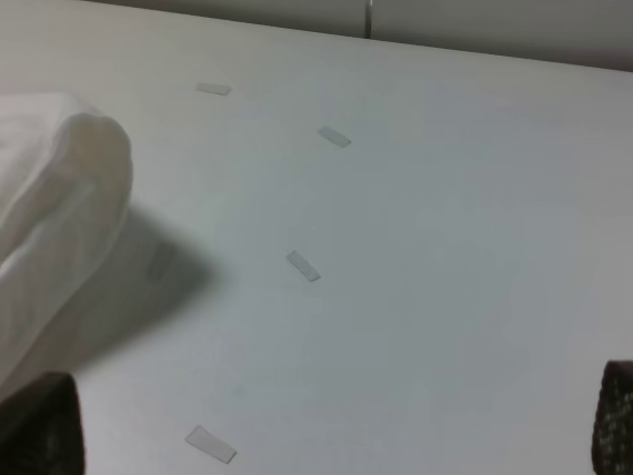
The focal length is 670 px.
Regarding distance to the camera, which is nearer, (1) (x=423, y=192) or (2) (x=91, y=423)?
(2) (x=91, y=423)

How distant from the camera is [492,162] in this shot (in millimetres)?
574

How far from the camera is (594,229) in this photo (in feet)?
1.715

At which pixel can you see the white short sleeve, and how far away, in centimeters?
(28,211), 39.5 centimeters

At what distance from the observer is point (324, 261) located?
1.625 feet

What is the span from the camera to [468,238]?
0.514 meters

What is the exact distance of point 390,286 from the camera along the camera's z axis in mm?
480

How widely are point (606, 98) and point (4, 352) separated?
0.549m

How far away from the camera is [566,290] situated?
18.95 inches

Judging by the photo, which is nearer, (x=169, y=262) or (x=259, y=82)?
(x=169, y=262)

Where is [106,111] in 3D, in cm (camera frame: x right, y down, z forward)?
(-18.7, -11.2, 60.8)

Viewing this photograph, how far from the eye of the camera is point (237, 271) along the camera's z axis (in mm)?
486

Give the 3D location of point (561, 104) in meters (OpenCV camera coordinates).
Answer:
(0.226, -0.123, 0.630)

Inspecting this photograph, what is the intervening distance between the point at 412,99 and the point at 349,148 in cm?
9.4

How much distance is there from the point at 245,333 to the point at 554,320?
21.0cm

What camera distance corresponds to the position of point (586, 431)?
40.7 centimetres

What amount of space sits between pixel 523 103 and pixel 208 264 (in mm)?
337

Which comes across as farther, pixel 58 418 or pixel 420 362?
pixel 420 362
